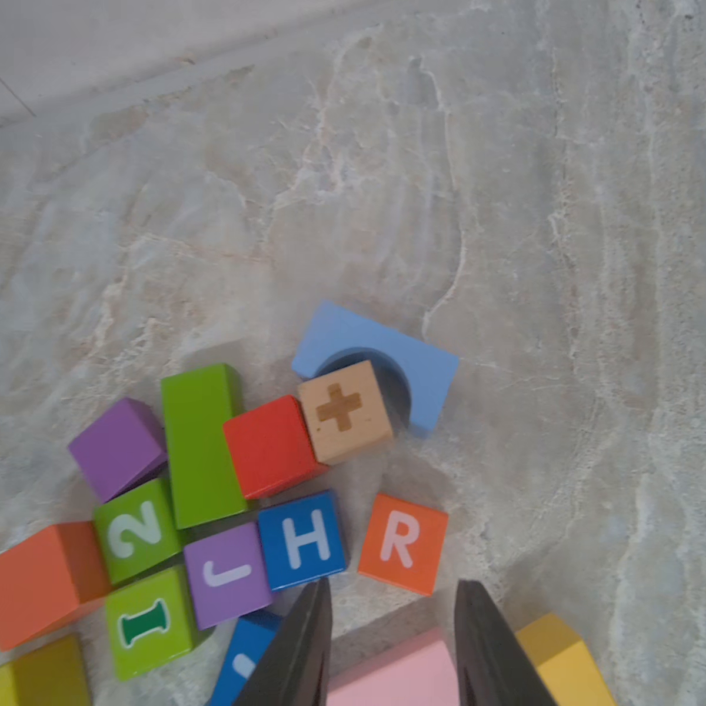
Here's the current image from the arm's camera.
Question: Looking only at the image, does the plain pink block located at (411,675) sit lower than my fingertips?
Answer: yes

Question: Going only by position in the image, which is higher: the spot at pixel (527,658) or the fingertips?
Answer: the fingertips

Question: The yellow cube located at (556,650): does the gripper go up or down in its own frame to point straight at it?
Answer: down

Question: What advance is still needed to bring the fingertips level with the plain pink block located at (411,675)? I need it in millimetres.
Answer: approx. 22 millimetres

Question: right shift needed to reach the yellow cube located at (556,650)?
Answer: yes

